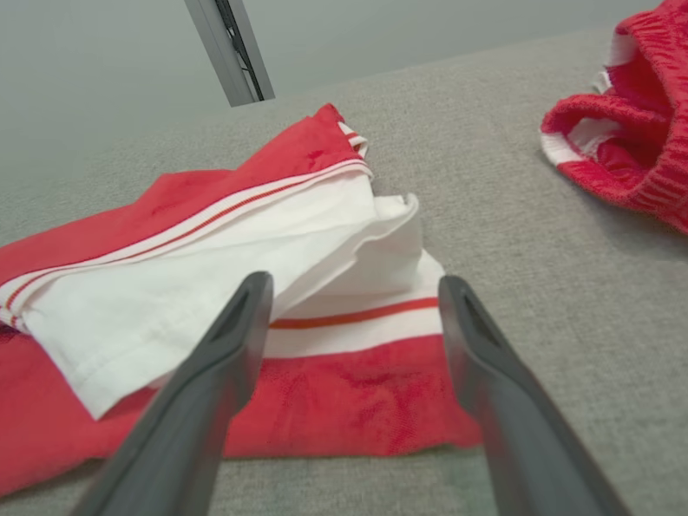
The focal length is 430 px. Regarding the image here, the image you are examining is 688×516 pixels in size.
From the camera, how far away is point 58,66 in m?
0.60

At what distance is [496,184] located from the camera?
192 mm

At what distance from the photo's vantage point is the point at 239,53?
0.63 metres

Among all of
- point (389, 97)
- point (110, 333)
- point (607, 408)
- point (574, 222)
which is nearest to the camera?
point (607, 408)

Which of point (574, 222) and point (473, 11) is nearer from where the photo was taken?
point (574, 222)

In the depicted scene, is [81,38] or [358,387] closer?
[358,387]

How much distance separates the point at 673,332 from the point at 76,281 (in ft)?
0.67

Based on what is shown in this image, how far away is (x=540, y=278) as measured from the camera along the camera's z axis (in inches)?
5.90

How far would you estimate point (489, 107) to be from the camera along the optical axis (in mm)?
248

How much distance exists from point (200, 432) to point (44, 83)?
2.429ft

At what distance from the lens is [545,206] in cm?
17.5

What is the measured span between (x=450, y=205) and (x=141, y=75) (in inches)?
23.54

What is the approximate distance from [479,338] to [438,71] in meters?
0.29

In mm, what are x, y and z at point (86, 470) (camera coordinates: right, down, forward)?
(-85, 70, 139)

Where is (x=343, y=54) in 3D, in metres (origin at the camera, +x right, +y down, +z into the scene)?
(-0.002, -0.293, 0.612)

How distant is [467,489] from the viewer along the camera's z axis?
11.0 centimetres

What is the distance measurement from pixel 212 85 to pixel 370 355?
0.61m

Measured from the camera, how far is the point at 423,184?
0.20m

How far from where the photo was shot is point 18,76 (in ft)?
2.00

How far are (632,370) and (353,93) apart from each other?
0.26m

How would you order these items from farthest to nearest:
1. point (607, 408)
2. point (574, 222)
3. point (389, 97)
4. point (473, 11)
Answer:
point (473, 11) > point (389, 97) > point (574, 222) > point (607, 408)

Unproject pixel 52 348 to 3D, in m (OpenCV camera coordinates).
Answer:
(-0.100, 0.031, 0.146)
